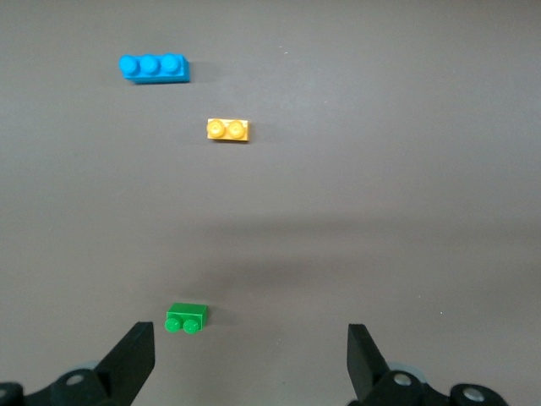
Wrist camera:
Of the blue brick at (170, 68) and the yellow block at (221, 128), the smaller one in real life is the yellow block.
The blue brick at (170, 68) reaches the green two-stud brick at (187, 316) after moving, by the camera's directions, 0.00 m to the right, 0.40 m down and 0.08 m forward.
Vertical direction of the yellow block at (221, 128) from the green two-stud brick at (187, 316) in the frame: up
